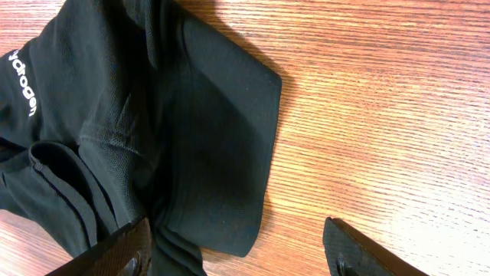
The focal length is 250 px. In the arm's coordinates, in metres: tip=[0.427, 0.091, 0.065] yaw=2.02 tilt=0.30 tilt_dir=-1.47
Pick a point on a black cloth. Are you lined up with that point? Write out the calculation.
Black cloth: pixel (140, 100)
Going straight down, the gripper lands at: (275, 155)
Offset right in the picture ≈ -0.075 m
Offset up in the picture ≈ 0.037 m
Picture right, in the arm's axes = (cos(yaw), sin(yaw)) = (cos(2.02), sin(2.02)) = (-0.434, 0.901)
Picture up, in the arm's axes = (-sin(yaw), cos(yaw)) = (-0.901, -0.434)
Move = offset right · picture right + offset up · picture up = -0.075 · (-0.434, 0.901) + 0.037 · (-0.901, -0.434) = (-0.001, -0.084) m
Target = tip + move = (0.427, 0.091) + (-0.001, -0.084) = (0.426, 0.007) m
Distance to move = √((-0.001)² + (-0.084)²) = 0.084 m
Lined up (within 0.02 m)? 0.084 ≥ 0.02, so no
